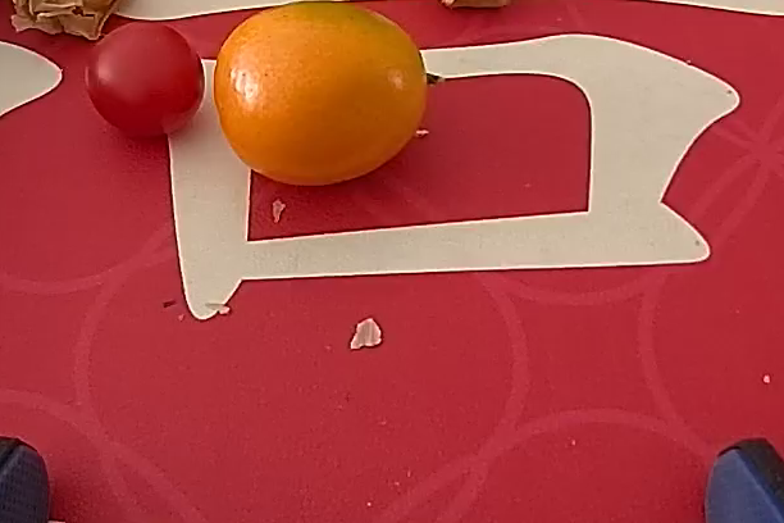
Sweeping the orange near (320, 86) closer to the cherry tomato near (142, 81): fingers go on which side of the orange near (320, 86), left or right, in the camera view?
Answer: right
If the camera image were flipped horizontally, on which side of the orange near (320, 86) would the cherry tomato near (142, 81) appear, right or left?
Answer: right
